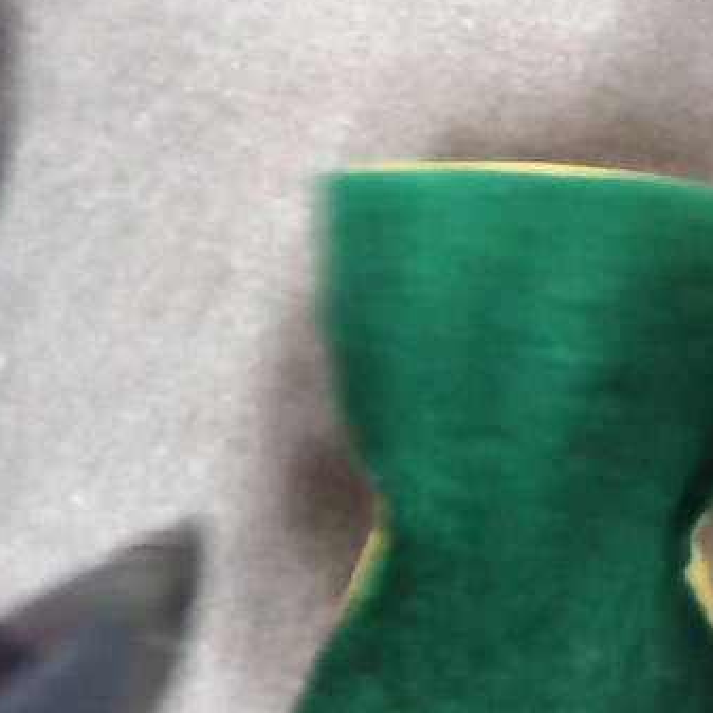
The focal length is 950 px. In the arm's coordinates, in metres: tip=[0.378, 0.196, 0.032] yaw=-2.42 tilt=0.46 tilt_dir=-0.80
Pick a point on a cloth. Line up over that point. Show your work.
Cloth: pixel (559, 400)
Going straight down, the gripper lands at: (500, 539)
Offset right in the image ≈ 0.007 m
Offset up in the image ≈ 0.019 m
Image right, in the arm's axes = (cos(yaw), sin(yaw)) = (cos(-2.42), sin(-2.42)) = (-0.751, -0.661)
Image up, in the arm's axes = (-sin(yaw), cos(yaw)) = (0.661, -0.751)
Move = offset right · image right + offset up · image up = 0.007 · (-0.751, -0.661) + 0.019 · (0.661, -0.751) = (0.007, -0.019) m
Goal = tip + move = (0.378, 0.196) + (0.007, -0.019) = (0.385, 0.177) m
Distance to move = √(0.007² + (-0.019)²) = 0.02025 m
Lined up to begin with (within 0.02 m)? 0.02025 ≥ 0.02, so no
